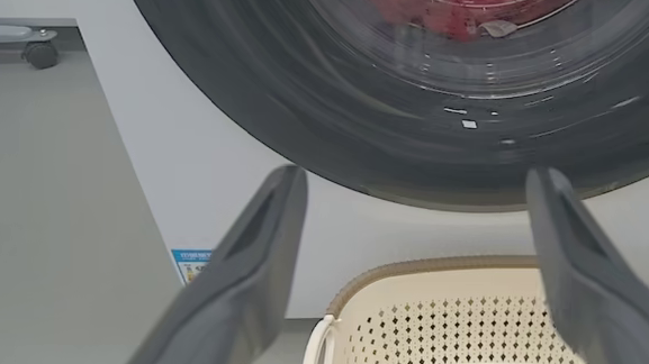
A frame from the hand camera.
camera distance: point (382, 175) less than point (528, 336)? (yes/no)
Yes
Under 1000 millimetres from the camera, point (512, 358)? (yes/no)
Yes
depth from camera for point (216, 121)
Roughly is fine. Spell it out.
Four hundred thirty-eight millimetres
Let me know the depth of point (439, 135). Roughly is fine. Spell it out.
Four hundred one millimetres
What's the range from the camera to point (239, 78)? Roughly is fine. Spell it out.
Three hundred ninety-nine millimetres
